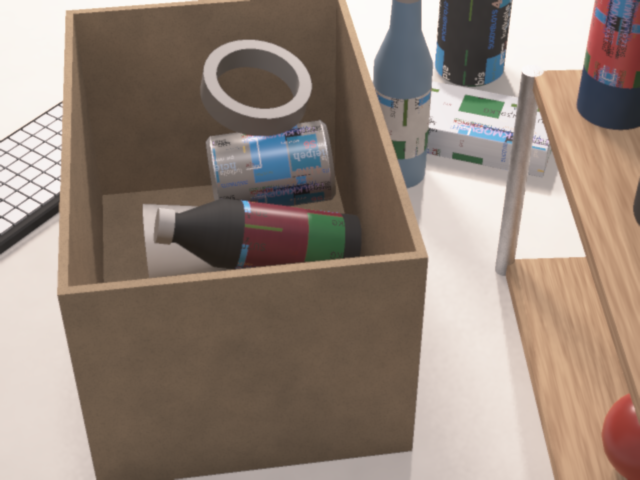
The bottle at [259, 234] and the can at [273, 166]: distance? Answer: Approx. 0.084m.
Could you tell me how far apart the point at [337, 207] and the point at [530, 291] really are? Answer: Approx. 0.225m.
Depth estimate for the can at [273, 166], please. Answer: Approx. 1.035m.
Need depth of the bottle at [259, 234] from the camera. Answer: Approx. 0.978m.
